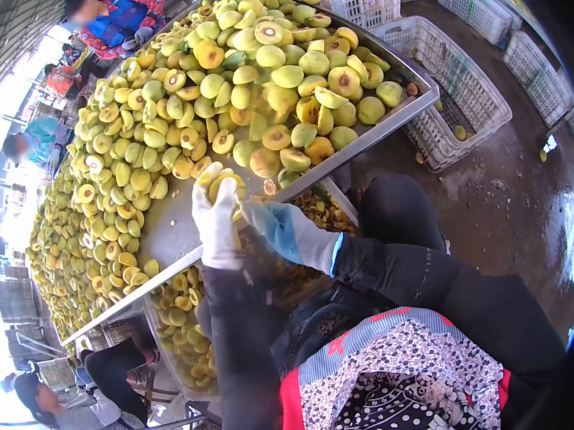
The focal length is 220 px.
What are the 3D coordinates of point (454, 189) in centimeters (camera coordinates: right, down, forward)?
(66.6, -9.5, 67.7)

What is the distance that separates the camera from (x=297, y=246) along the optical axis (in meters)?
0.28

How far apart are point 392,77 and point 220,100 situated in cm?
39.1

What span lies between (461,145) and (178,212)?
2.620 ft

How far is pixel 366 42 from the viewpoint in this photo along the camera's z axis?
38.7cm

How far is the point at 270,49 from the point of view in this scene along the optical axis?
1.131 feet

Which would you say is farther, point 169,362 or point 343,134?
point 169,362

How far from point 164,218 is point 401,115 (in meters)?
0.60

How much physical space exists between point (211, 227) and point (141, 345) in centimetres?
114.2

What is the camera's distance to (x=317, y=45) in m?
0.34

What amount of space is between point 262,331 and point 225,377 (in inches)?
4.05

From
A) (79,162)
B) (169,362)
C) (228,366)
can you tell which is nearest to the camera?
(228,366)

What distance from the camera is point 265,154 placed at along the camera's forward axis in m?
0.41

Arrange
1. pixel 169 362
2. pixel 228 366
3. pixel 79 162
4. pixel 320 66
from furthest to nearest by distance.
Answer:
pixel 169 362
pixel 79 162
pixel 320 66
pixel 228 366

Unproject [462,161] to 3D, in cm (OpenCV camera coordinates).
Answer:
(76.7, -22.2, 70.6)

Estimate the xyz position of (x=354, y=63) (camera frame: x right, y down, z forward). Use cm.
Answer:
(13.9, -28.6, 33.6)

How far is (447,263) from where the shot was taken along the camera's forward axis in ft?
0.76

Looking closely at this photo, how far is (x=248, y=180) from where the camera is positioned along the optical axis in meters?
0.46

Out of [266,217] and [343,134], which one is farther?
[343,134]

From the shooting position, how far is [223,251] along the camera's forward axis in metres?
0.30

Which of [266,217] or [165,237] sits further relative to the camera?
[165,237]

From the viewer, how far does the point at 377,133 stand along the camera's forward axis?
34.0 cm

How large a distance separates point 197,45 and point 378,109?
1.383 ft
